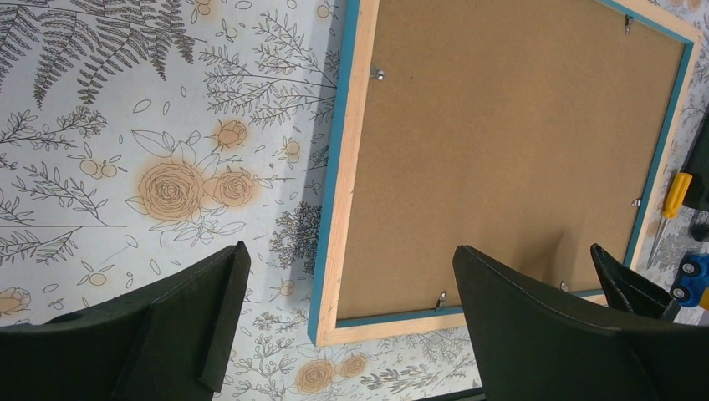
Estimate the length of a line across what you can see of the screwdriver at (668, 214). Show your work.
Physical size ≈ 15.4 cm
Edges: (649, 265), (684, 173)
Apparent size = √((684 − 649)² + (265 − 173)²) = 98 px
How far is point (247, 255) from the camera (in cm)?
14.9
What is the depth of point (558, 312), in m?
0.077
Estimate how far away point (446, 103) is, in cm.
30.6
